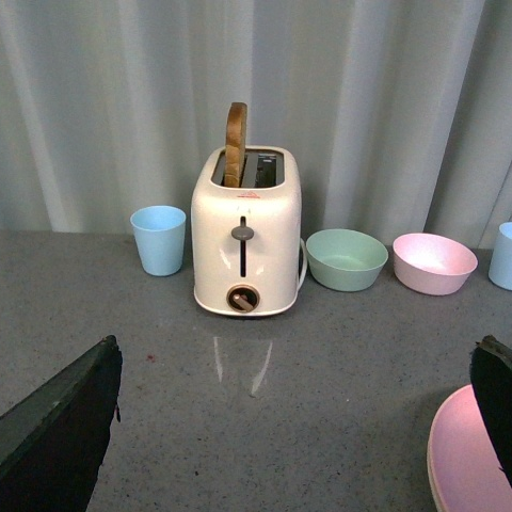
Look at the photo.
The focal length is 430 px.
From the jaws, how far left or right is the toaster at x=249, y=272?
Answer:
About 0.7 inches left.
How much approach distance remains between the fingertips and the toaster?
Answer:
The toaster is 13.5 inches ahead.
